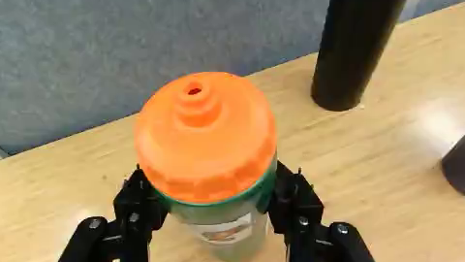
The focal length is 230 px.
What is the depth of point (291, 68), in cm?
42.5
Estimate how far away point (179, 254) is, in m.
0.266
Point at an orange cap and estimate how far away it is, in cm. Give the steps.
Location: (205, 129)
Opposite edges: (138, 153), (274, 121)
Span in pixels = √((274 - 138)² + (153 - 121)²) = 140 px
Real span ≈ 6.2 cm
Distance from the camera = focal length · real span / span in pixels = 230 · 6.2 / 140 = 10.2 cm
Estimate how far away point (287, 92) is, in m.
0.390
